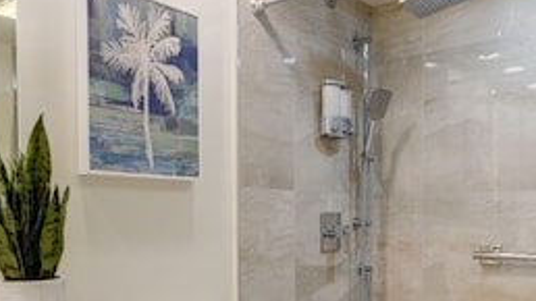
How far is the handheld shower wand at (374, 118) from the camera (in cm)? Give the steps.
Edge pixels: (386, 88), (363, 156)
Actual span ≈ 33.6 cm
Span in the image = √((386 − 363)² + (156 − 88)²) = 72 px
Focal length ≈ 580 px
Depth = focal length × actual span ÷ span in the image = 580 × 33.6 ÷ 72 = 270.7 cm
